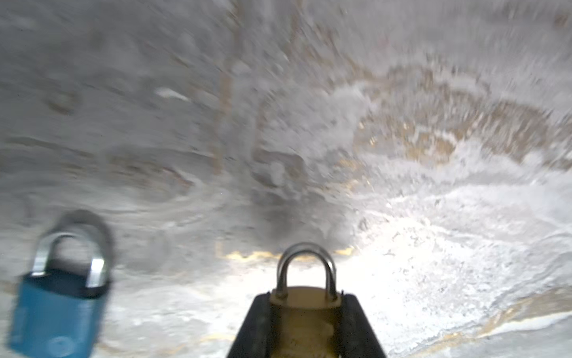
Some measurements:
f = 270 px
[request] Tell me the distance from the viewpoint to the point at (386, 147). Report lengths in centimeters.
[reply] Measured from the camera, the point at (386, 147) is 12.7 centimeters away.
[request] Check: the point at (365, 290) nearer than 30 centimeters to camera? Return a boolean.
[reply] True
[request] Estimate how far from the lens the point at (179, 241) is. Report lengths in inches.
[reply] The depth of the point at (179, 241) is 5.6 inches.
